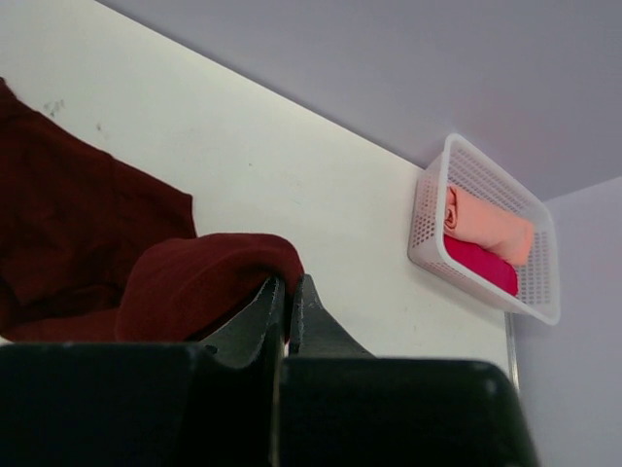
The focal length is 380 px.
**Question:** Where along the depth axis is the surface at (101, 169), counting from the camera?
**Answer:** About 42.7 cm

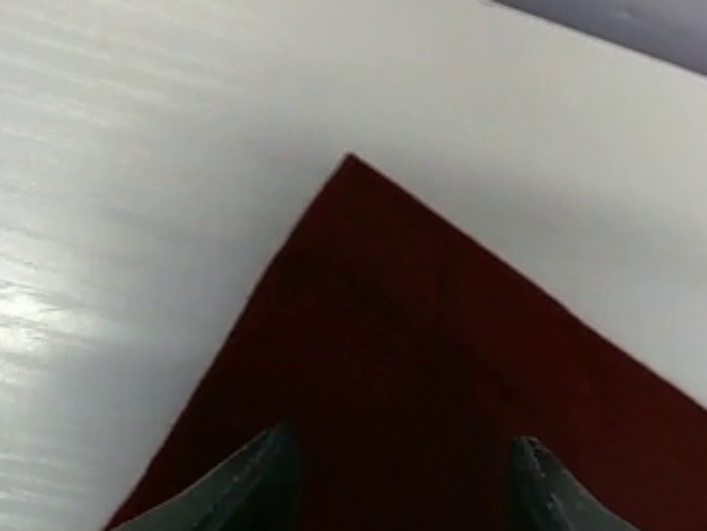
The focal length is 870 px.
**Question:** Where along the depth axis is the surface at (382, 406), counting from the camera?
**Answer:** About 16.7 cm

